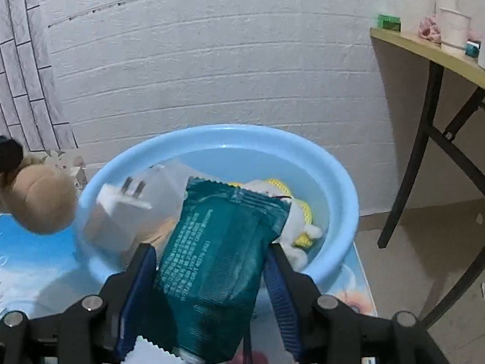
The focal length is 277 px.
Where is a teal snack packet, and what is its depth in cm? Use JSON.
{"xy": [218, 261], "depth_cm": 10.1}
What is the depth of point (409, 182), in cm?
68.1
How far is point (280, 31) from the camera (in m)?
0.590
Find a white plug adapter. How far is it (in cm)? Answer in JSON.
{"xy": [123, 209], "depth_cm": 19.0}
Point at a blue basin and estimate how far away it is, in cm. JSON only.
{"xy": [339, 188], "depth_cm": 22.4}
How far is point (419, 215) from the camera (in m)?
0.913
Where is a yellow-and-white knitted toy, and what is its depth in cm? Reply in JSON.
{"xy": [297, 213], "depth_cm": 23.7}
